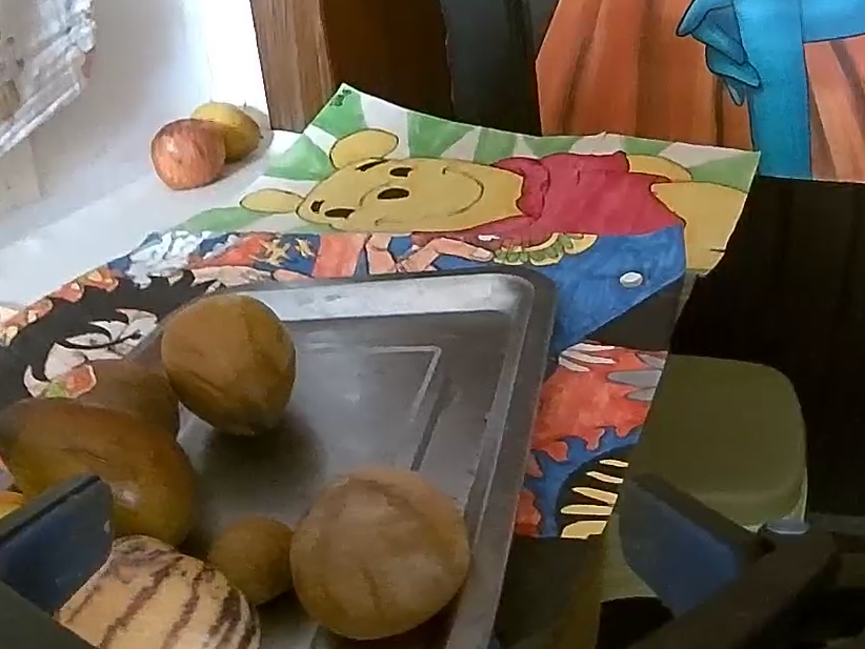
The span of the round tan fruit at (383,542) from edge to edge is 44mm.
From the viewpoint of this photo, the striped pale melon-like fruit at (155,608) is 174mm away.
